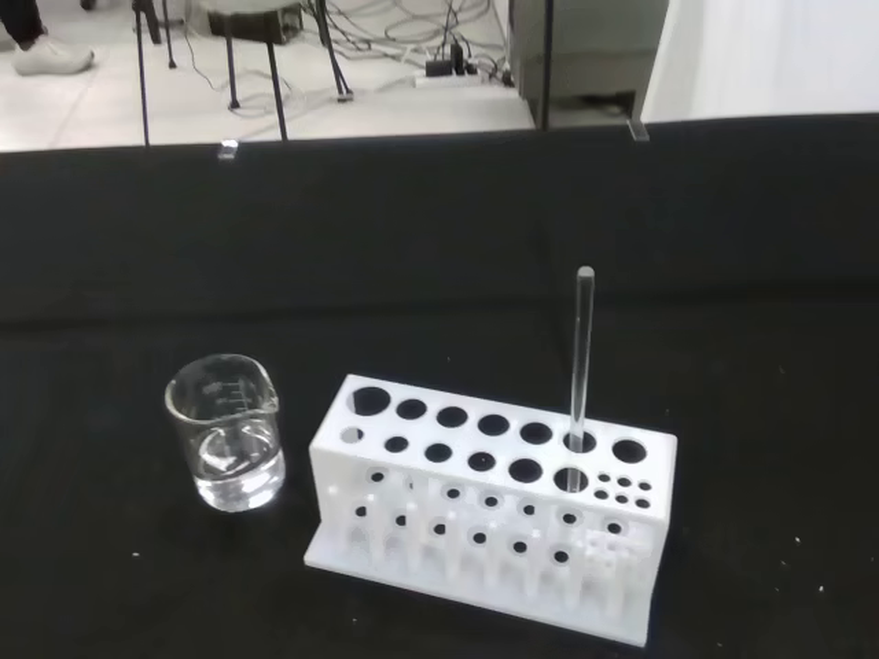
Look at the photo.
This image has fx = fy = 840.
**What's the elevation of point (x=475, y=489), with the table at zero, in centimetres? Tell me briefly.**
Point (x=475, y=489) is 8.2cm above the table.

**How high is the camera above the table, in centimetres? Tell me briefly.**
The camera is 49.8cm above the table.

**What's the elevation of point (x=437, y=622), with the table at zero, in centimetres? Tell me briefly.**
Measured up from the table, point (x=437, y=622) is at 0.0cm.

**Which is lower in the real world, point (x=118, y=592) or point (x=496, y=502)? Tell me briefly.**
The one that's lower is point (x=118, y=592).

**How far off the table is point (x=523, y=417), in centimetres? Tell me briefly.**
Measured up from the table, point (x=523, y=417) is at 8.9cm.

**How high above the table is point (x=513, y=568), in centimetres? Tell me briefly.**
Relative to the table, the height of point (x=513, y=568) is 2.0cm.

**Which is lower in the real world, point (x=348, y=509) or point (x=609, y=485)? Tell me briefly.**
The one that's lower is point (x=348, y=509).

